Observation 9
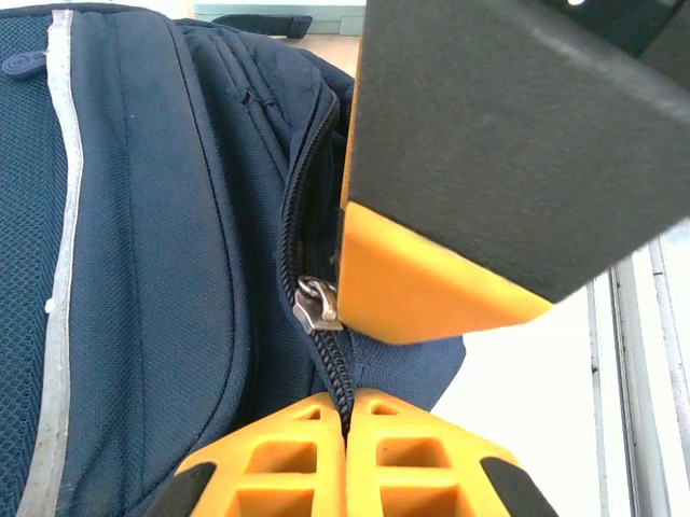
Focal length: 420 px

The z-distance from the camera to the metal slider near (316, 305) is 9.8 cm.
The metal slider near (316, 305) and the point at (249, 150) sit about 7.6 cm from each other.
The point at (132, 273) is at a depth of 12.9 cm.
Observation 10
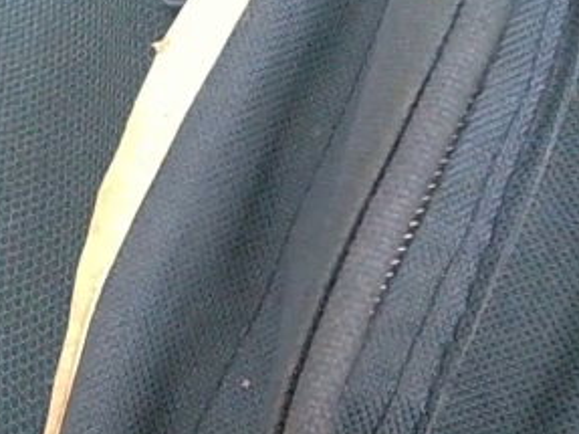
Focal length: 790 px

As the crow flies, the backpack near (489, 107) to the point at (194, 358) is 5.4 cm.
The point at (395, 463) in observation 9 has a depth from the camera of 7.3 cm.
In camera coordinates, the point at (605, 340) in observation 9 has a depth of 21.0 cm.
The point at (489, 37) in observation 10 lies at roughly 9.5 cm from the camera.
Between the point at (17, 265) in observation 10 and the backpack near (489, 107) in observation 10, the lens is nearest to the backpack near (489, 107) in observation 10.
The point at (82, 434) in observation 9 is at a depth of 10.8 cm.
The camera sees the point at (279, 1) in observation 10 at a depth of 11.8 cm.
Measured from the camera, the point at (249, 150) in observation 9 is 14.9 cm away.
